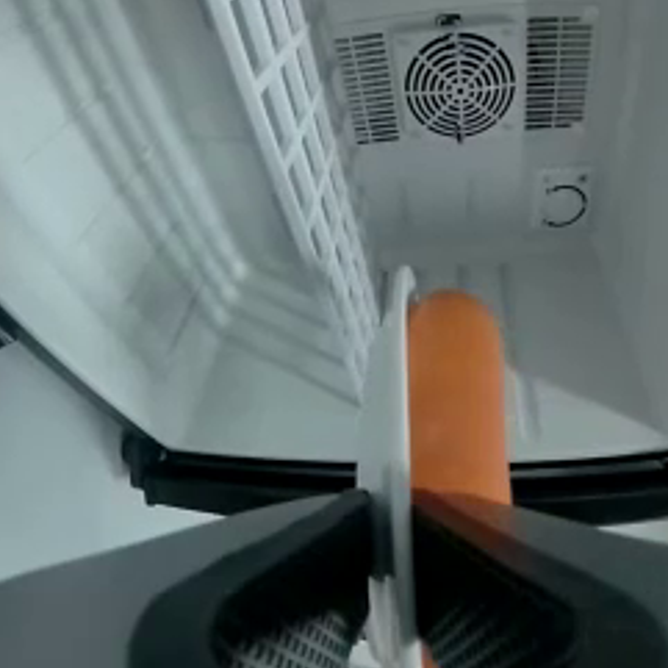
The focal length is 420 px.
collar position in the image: Not in the image
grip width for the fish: Not in view
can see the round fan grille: Yes
